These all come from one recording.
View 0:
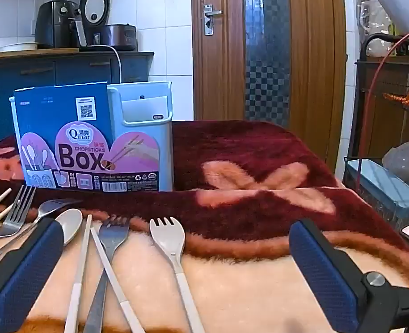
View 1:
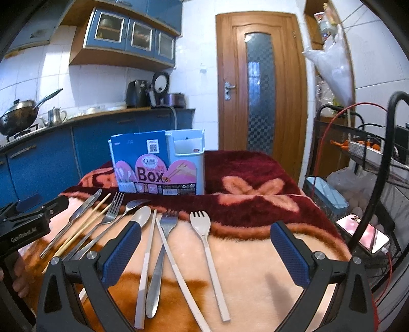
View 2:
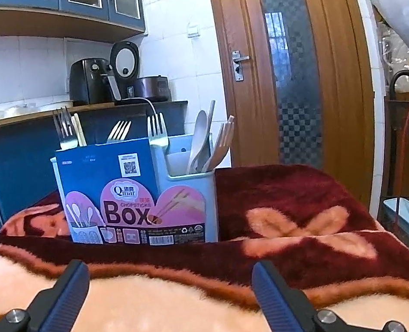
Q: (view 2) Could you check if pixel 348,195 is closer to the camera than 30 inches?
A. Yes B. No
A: A
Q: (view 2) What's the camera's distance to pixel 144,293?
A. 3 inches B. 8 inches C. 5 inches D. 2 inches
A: B
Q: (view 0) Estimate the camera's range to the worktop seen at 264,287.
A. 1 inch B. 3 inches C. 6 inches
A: C
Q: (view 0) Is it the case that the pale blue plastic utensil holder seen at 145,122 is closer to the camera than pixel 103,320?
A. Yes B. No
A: B
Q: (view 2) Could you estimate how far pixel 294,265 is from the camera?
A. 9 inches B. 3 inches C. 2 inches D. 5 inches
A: A
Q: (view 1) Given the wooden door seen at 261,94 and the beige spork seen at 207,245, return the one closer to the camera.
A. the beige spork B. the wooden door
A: A
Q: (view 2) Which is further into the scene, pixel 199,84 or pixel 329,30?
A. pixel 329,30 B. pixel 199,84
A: B
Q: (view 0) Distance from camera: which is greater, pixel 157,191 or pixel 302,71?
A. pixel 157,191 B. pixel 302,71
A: B
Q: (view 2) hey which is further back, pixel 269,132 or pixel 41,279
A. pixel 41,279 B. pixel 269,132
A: B
